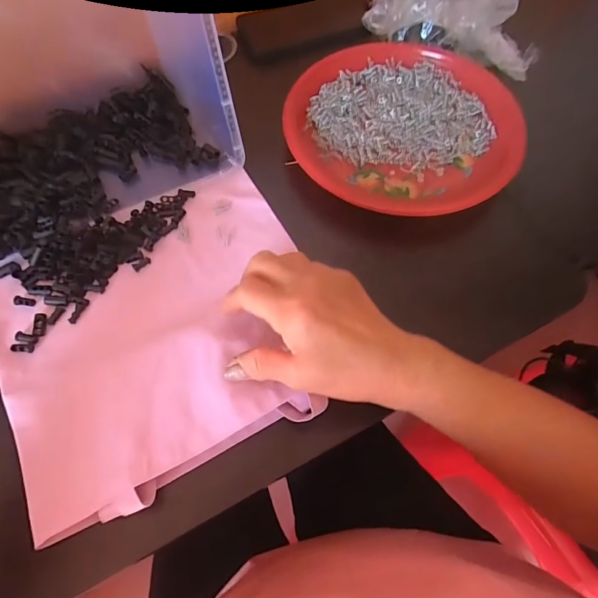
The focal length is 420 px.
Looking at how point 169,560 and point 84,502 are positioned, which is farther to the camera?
point 169,560

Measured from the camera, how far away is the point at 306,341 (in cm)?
25.9

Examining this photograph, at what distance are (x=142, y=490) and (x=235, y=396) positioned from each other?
85 mm

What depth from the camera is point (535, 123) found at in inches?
28.24

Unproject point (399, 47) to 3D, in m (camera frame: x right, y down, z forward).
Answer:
(0.117, -0.294, 0.487)

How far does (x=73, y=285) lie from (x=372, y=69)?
15.53 inches

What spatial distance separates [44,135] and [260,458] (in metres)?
0.39

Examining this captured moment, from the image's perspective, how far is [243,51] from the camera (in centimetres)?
52.1

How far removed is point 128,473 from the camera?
275mm

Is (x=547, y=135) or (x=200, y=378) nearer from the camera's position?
(x=200, y=378)

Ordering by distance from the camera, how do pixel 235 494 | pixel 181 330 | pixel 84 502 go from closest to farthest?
pixel 84 502
pixel 235 494
pixel 181 330

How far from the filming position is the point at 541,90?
69.9 centimetres

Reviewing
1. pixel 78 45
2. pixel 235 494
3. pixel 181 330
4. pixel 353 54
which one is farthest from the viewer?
pixel 353 54

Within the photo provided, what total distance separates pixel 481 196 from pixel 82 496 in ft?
1.29

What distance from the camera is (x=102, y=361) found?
1.086ft

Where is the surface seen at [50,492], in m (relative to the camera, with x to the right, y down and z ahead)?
(-0.168, 0.131, 0.281)

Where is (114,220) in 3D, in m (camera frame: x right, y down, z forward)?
(-0.171, -0.073, 0.387)

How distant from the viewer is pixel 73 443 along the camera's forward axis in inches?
11.51

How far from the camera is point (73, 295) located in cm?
35.6

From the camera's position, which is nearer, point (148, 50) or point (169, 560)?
point (148, 50)

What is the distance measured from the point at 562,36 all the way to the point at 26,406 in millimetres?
881

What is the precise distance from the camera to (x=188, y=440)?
11.61 inches

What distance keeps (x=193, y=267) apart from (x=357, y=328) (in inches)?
6.99
